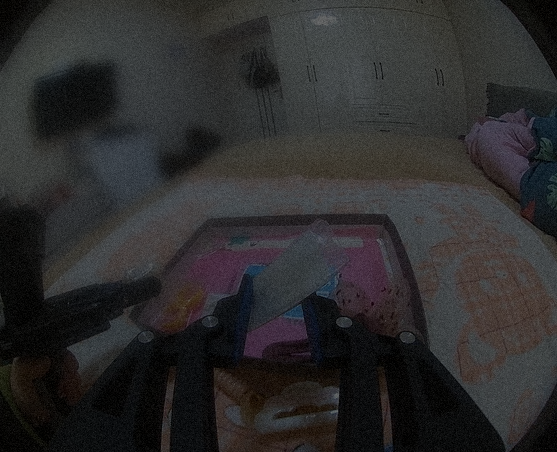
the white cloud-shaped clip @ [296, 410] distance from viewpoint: 11.2cm
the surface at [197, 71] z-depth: 209.5cm
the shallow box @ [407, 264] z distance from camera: 20.2cm
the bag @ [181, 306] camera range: 22.6cm
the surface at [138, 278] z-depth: 15.4cm
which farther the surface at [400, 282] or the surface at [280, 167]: the surface at [280, 167]
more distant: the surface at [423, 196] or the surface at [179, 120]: the surface at [179, 120]
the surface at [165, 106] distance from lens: 179.4cm
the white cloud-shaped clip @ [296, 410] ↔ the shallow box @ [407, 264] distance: 18.3cm
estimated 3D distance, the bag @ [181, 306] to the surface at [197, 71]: 300.5cm
